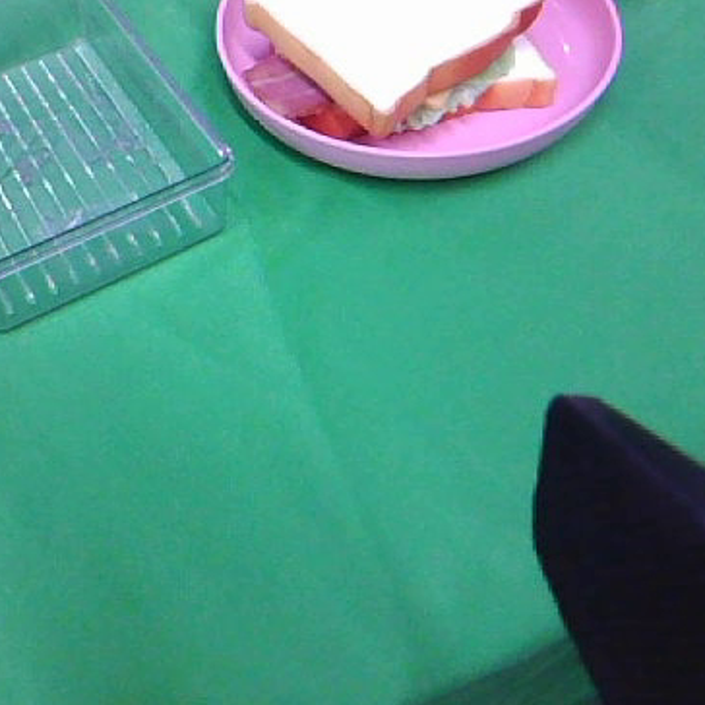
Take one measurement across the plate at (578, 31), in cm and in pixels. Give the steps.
Real span ≈ 20.8 cm
Edge pixels: (215, 40), (620, 40)
Span in pixels = 620 − 215 = 405 px
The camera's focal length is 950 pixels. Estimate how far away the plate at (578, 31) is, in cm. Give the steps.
Depth = focal length × real span / span in pixels = 950 × 20.8 / 405 = 48.8 cm
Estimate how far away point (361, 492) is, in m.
0.375
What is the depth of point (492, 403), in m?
0.397
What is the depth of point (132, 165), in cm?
49.6
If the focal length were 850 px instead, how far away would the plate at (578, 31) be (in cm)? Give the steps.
Depth = focal length × real span / span in pixels = 850 × 20.8 / 405 = 43.7 cm
